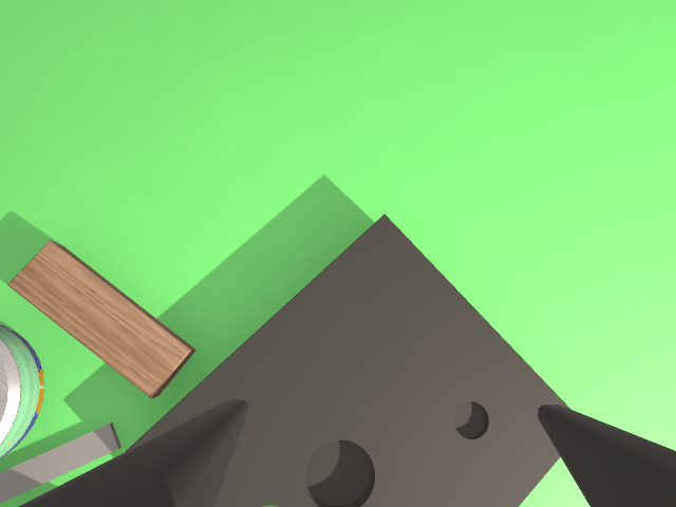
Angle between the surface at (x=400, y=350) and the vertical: 90 degrees
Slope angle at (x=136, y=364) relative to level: 0 degrees
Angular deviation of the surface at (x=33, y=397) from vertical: 0 degrees
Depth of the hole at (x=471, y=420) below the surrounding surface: 0.7cm
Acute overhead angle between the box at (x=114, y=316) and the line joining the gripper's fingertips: 36 degrees
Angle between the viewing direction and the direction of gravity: 12 degrees
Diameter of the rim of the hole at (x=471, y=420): 2.2cm
